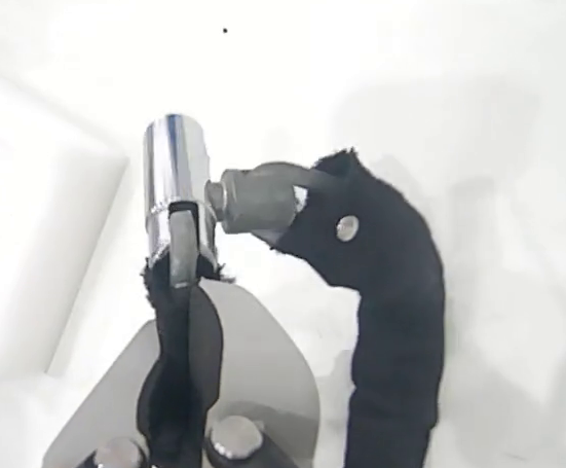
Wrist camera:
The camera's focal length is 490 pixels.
From the camera, the point at (265, 45) is more distant than the point at (557, 212) by 5 centimetres.
Seen from the camera, the point at (477, 442) lies at a depth of 20 centimetres.
The camera sees the point at (353, 311) at a depth of 22 centimetres.
Seen from the camera, the point at (306, 25) lies at a depth of 24 centimetres.
Between the point at (180, 40) and the point at (42, 11), the one that lies farther from the camera is the point at (42, 11).
The 3D distance between the point at (557, 212) and the point at (353, 311) comes to 8 centimetres.
